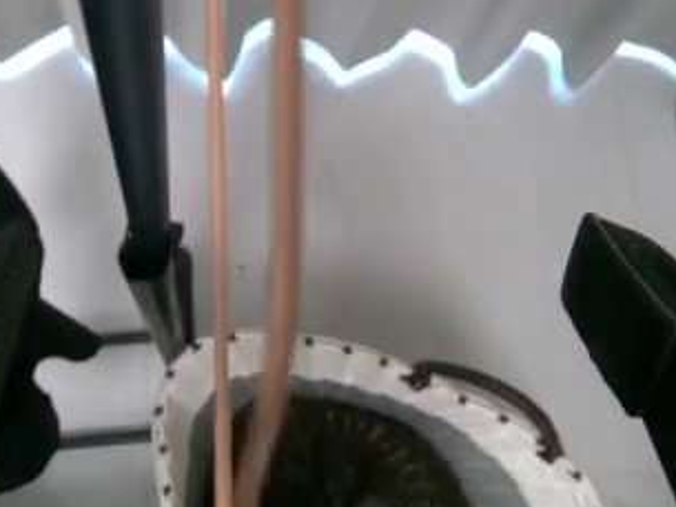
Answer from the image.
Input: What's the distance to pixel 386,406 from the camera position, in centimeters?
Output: about 83.1 cm
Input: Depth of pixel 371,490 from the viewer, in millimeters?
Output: about 1007 mm
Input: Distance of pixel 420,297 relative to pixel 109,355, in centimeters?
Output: about 49.3 cm
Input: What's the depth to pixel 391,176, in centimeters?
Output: about 120.2 cm
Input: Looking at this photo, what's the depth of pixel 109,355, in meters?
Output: about 1.024 m
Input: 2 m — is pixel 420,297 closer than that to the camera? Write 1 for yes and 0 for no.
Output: 1
